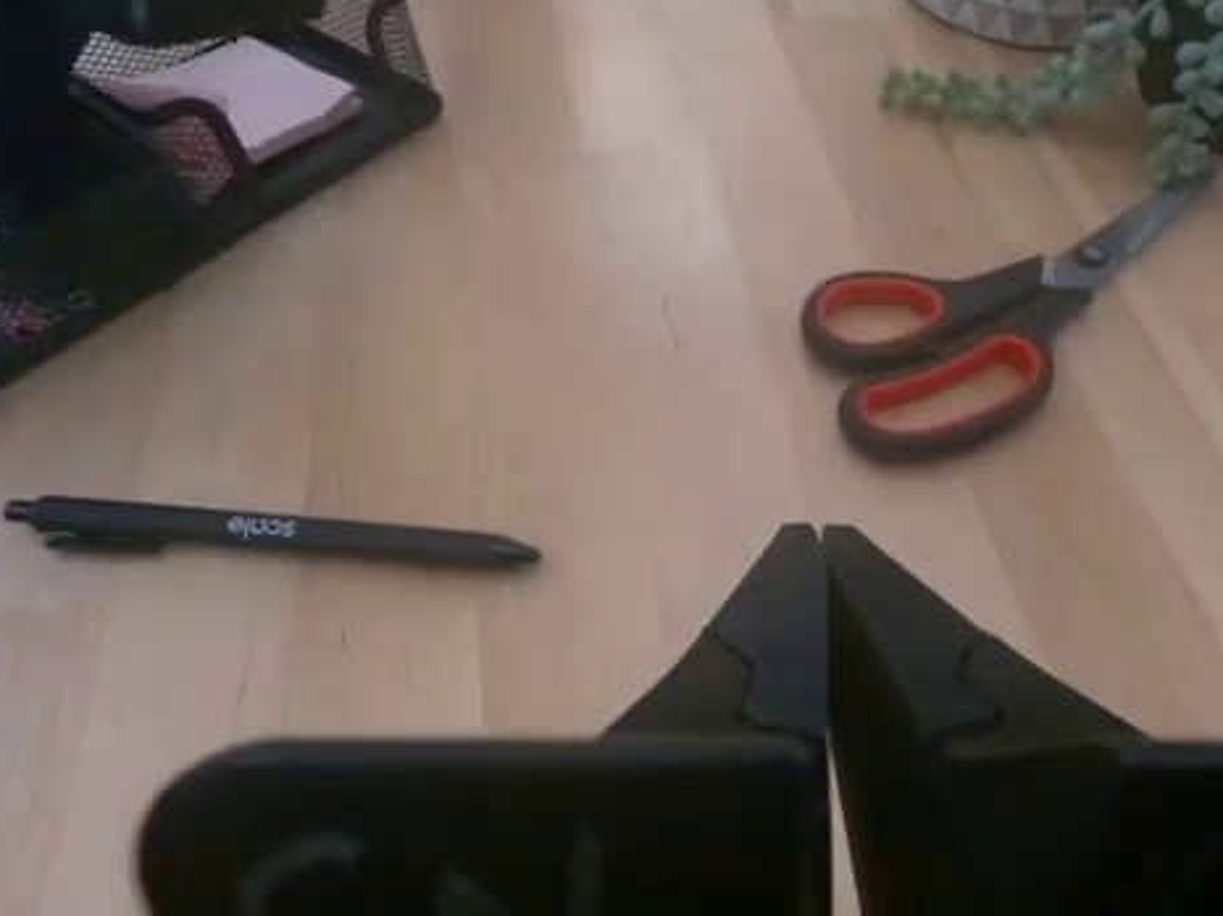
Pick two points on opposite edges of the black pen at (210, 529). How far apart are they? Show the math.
Physical size ≈ 13.7 cm
Edge pixels: (21, 522), (521, 542)
Size in the image = √((521 − 21)² + (542 − 522)²) = 500 px
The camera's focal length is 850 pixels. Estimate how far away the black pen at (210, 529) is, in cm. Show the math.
Depth = focal length × physical size / size in the image = 850 × 13.7 / 500 = 23.3 cm
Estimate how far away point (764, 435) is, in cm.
25.8
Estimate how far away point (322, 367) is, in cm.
27.0
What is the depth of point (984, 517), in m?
0.24
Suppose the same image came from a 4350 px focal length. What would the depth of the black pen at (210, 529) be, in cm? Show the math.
Depth = focal length × physical size / size in the image = 4350 × 13.7 / 500 = 119.2 cm
